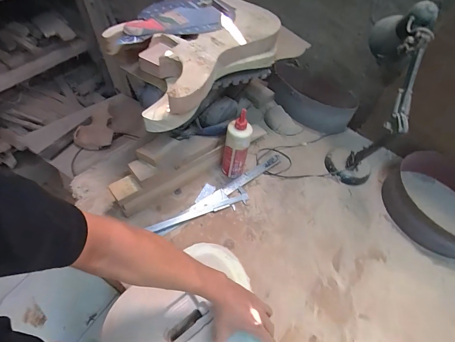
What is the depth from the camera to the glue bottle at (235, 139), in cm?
73.7
